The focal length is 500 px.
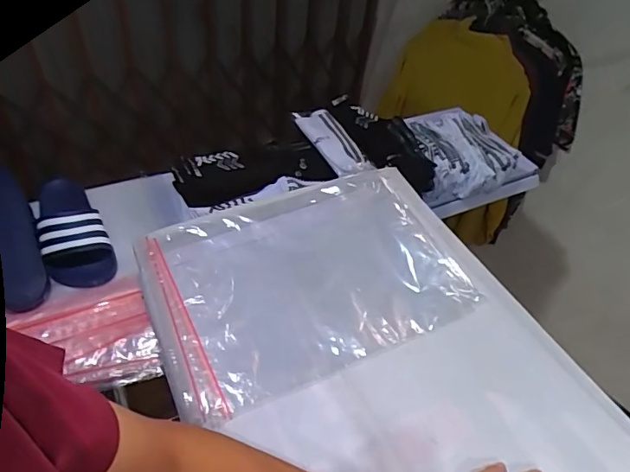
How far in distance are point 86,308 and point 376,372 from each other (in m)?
0.435

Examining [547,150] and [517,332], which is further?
[547,150]

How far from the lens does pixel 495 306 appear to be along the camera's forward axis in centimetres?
67.9

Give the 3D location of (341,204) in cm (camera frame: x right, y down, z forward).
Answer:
(4.1, -5.0, 78.1)

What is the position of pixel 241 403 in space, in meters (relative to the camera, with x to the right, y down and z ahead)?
(-0.083, 0.191, 0.566)

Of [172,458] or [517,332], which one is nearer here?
[172,458]

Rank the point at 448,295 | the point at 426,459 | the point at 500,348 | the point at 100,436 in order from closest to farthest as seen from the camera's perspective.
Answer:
the point at 100,436, the point at 426,459, the point at 500,348, the point at 448,295

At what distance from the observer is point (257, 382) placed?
0.588m

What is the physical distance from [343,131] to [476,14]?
0.652 m

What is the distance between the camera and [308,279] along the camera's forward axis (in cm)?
71.4

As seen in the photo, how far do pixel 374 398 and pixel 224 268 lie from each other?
0.901ft

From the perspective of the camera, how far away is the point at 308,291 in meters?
0.701

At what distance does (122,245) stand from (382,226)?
0.511 metres

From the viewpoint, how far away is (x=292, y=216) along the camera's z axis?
2.508 feet

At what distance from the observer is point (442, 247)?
754 mm

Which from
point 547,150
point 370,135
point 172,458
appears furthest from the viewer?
point 547,150

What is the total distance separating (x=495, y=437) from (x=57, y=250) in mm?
670

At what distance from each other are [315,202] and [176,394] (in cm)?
34.8

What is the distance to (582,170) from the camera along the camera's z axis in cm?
150.5

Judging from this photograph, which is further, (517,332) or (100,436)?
(517,332)

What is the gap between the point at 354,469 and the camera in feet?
1.762

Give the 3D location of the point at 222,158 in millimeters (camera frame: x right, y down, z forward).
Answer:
(-172, -145, 930)

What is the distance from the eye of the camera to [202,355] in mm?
595
